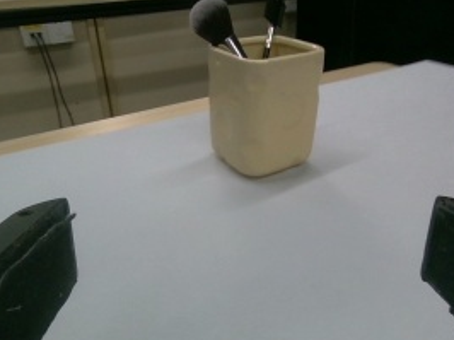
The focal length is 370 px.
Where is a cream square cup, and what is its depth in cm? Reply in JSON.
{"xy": [263, 89], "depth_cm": 29.0}
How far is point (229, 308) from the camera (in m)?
0.220
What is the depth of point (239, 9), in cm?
161.9
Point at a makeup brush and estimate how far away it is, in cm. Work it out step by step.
Position in the image: (210, 21)
Opposite edges: (200, 37), (230, 25)
Size in pixels = √((230 − 200)² + (37 − 25)²) = 32 px
Actual size ≈ 2.7 cm
Distance from the camera = focal length × actual size / size in pixels = 370 × 2.7 / 32 = 31.2 cm
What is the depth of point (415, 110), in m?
0.471
